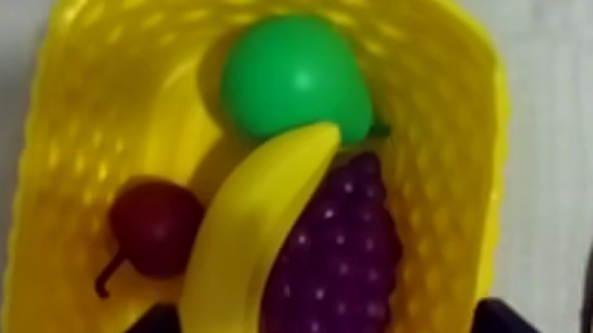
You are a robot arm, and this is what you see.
Query: If this image were mirrored left-to-right, would the small red fruit at pixel (x=157, y=209) then be to the right or left of the green fruit at pixel (x=294, y=87)?
Result: right
Query: Two claims: the small red fruit at pixel (x=157, y=209) is to the left of the green fruit at pixel (x=294, y=87), or the small red fruit at pixel (x=157, y=209) is to the right of the green fruit at pixel (x=294, y=87), from the camera's view. Which direction appears in the true claim: right or left?
Result: left
